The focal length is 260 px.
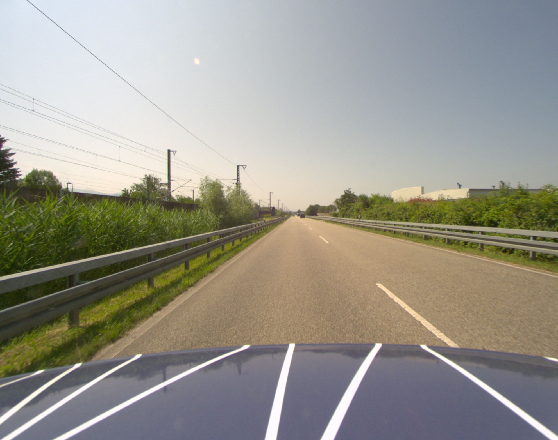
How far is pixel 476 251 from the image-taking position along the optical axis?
33.7 feet

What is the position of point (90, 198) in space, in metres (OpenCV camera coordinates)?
(-9.20, -1.08, 13.13)

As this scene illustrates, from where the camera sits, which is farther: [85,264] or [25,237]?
[85,264]

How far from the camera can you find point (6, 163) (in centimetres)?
5708

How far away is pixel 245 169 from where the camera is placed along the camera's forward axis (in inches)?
1808

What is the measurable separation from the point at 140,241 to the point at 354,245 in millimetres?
9034

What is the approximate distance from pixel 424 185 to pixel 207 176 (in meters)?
74.1

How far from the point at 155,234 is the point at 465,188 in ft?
228

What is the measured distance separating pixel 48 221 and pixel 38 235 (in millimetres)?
375

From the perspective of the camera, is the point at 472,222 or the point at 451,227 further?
the point at 451,227

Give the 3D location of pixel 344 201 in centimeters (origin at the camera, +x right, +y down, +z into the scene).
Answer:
(1050, -290, 3944)

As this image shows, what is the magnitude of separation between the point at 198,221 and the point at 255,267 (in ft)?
18.0

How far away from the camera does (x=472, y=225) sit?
11415mm

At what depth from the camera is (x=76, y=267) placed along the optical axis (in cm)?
655

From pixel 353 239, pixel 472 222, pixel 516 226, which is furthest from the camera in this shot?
pixel 353 239

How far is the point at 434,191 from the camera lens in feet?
230

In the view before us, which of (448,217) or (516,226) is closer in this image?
(516,226)

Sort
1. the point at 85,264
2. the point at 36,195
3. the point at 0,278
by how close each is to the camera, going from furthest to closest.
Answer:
the point at 36,195, the point at 85,264, the point at 0,278

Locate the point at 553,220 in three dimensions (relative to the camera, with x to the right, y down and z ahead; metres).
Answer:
(8.72, 0.02, 7.62)

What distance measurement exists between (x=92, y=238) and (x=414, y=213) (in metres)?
17.5

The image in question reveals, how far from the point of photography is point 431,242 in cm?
1224

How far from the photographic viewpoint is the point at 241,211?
74.6ft

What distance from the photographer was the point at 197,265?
942 centimetres
